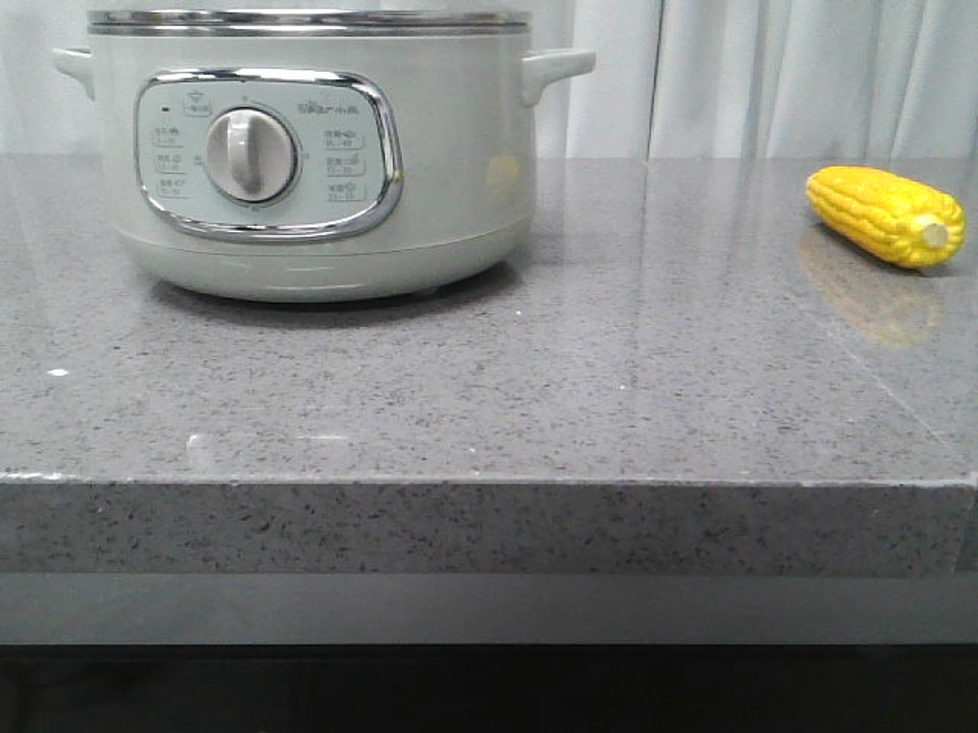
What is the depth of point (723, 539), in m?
0.258
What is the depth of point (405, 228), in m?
0.357
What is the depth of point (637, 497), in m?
0.251
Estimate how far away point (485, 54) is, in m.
0.362
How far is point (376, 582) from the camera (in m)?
0.291
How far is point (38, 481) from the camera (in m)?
0.252
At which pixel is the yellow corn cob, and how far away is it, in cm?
(897, 220), 43.2 cm
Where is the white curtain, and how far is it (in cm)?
(665, 80), 80.1 cm
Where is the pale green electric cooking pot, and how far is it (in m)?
(278, 156), 0.324 m
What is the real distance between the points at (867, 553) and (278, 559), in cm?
20.4
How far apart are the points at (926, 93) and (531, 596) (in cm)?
78.1
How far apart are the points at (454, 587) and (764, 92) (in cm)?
74.4
